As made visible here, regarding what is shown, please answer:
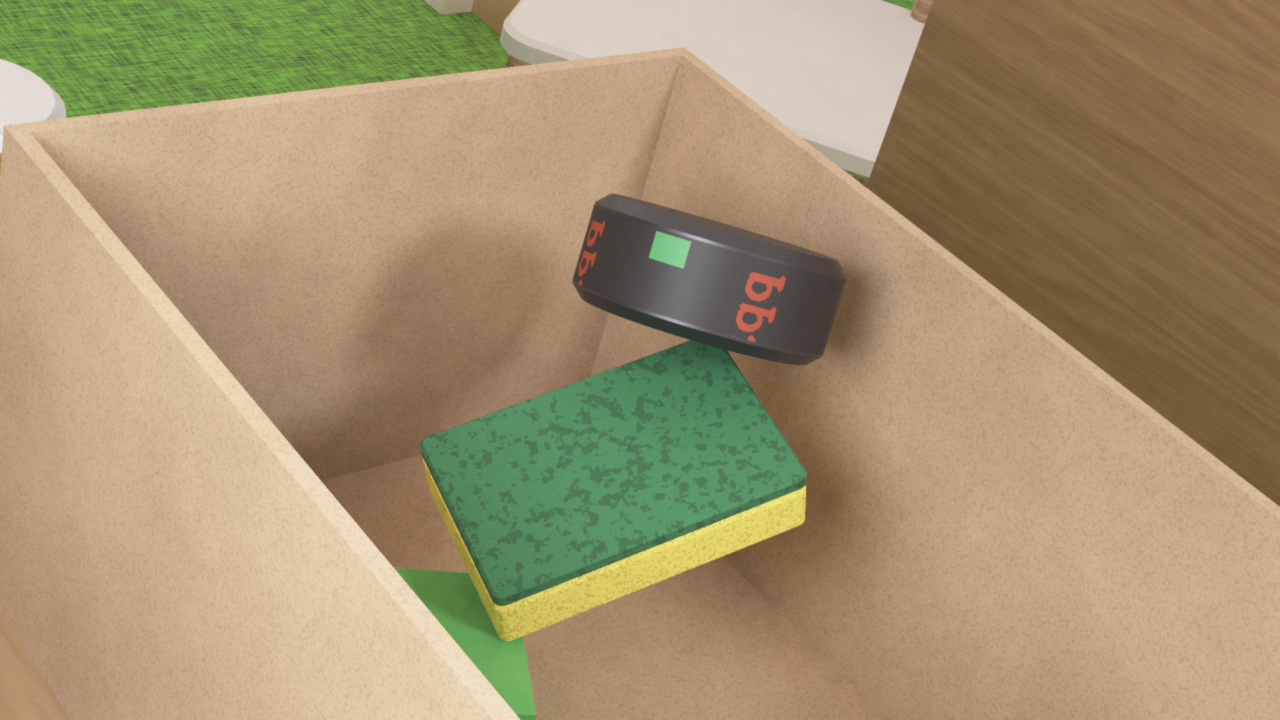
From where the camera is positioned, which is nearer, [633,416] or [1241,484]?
[1241,484]

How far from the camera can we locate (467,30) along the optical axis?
9.730 ft

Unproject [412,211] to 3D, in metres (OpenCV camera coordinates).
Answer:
(-0.079, -0.052, 0.657)

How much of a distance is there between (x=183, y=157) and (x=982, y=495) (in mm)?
278

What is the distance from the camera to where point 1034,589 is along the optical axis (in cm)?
61.4

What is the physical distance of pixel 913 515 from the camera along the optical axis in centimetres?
65.0

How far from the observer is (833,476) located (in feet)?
2.221

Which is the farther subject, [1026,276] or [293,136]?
[1026,276]

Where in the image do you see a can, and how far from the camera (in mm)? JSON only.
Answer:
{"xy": [708, 281], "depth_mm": 573}

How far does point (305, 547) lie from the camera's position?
1.474 feet

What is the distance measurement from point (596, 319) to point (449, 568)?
0.126 m

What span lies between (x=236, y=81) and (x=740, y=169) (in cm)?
207.8

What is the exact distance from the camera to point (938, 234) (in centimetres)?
115.7

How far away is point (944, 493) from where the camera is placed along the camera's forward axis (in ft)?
2.090

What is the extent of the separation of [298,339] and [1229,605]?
0.319 metres

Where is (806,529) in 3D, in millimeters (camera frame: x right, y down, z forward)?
(61, 62, 693)

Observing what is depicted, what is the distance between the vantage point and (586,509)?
0.577 meters

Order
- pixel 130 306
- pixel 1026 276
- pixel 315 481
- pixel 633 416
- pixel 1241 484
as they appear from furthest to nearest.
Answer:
1. pixel 1026 276
2. pixel 633 416
3. pixel 1241 484
4. pixel 130 306
5. pixel 315 481
